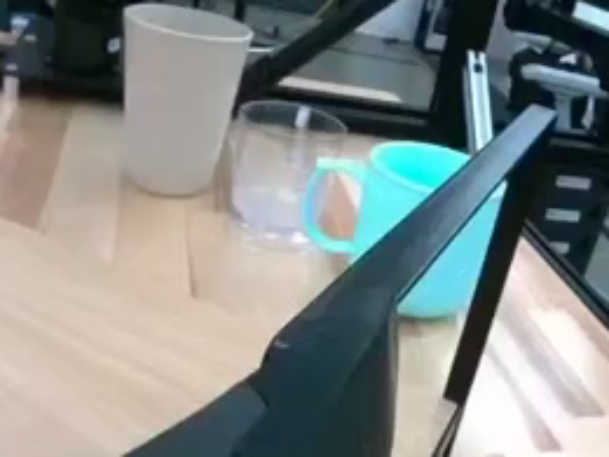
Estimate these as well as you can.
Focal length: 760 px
What is the depth value of the spot at pixel [368, 439]? I need it in mm.
About 85 millimetres

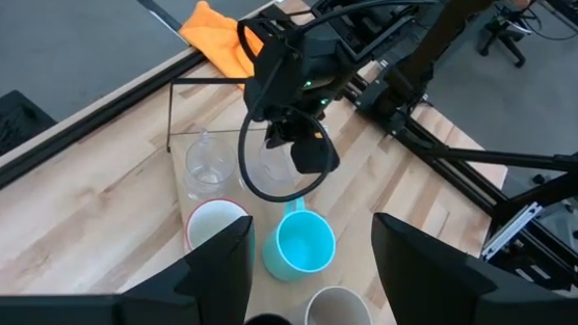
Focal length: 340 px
What is the depth value of the spot at pixel [265, 117]? I need it in mm.
About 398 millimetres

